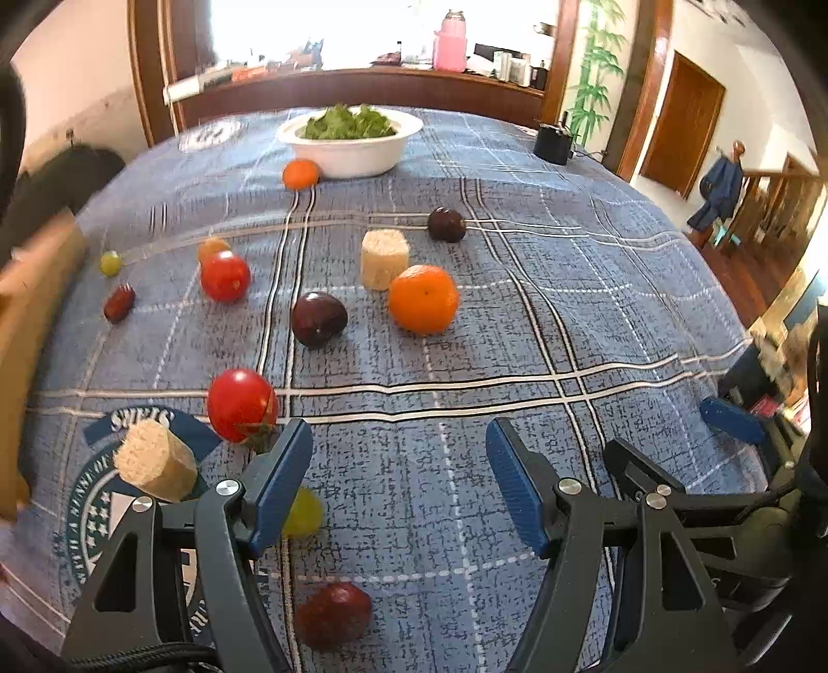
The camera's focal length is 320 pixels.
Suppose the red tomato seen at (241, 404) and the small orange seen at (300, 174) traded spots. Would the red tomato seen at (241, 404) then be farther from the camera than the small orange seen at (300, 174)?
Yes
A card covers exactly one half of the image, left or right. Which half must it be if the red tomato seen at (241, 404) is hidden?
Left
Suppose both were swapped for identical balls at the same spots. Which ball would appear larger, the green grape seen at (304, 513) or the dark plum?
The green grape
